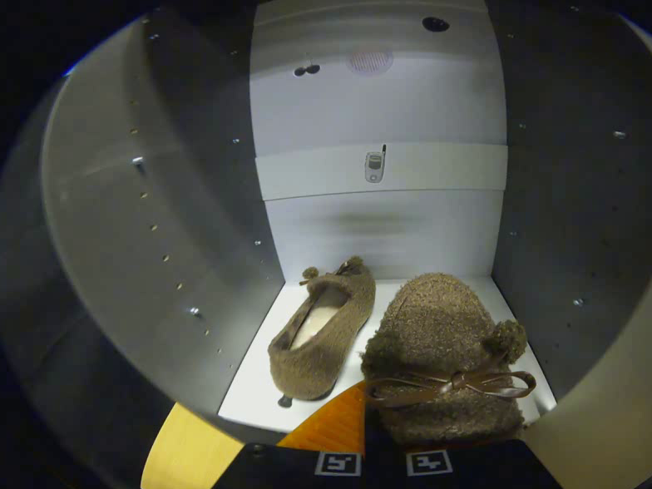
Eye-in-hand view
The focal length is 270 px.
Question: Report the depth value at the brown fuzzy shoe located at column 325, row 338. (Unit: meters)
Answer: About 0.242 metres

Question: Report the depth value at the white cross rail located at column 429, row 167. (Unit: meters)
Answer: About 0.324 metres

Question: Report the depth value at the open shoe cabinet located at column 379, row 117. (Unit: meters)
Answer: About 0.307 metres

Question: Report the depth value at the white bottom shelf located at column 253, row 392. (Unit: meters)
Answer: About 0.248 metres

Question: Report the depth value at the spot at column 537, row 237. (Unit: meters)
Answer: About 0.229 metres

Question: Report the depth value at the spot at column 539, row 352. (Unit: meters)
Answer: About 0.206 metres

